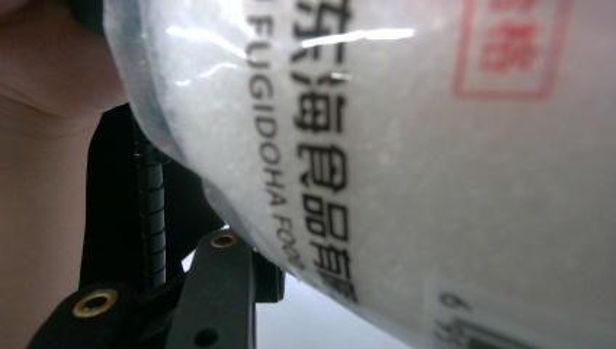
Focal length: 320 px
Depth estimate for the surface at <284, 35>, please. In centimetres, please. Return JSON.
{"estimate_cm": 5.1}

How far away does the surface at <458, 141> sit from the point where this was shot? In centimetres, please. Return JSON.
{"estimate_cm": 4.3}

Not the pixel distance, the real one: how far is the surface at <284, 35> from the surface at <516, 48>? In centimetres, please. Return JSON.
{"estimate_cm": 3.3}

